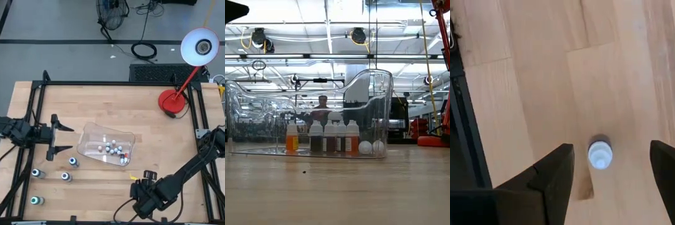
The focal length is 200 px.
how far to strafe and how far to raise or lower to aim at the lone white-capped bottle seen at [600, 155]
Answer in a sentence.
Pointing the fingers straight at the lone white-capped bottle seen at [600, 155] calls for a shift of 6 millimetres to the left and 24 millimetres down.
what's the forward distance to the lone white-capped bottle seen at [600, 155] from the fingertips along the tool axis
Answer in a sentence.
The along-axis distance from the fingertips to the lone white-capped bottle seen at [600, 155] works out to 31 millimetres.
